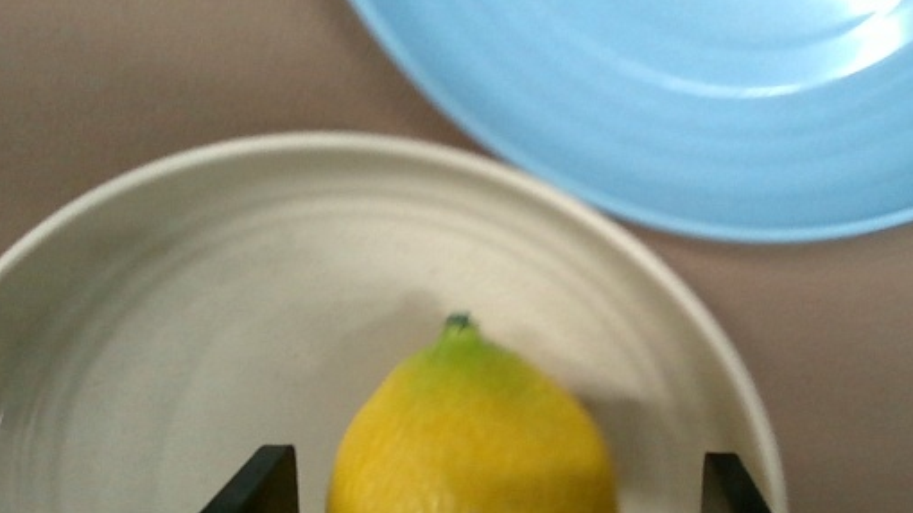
gripper line-up move for the blue plate near (x=752, y=13): right by 57 mm; up by 110 mm
the yellow lemon near (x=474, y=512) separation from fingertips: 40 mm
the blue plate near (x=752, y=13) camera distance: 155 mm
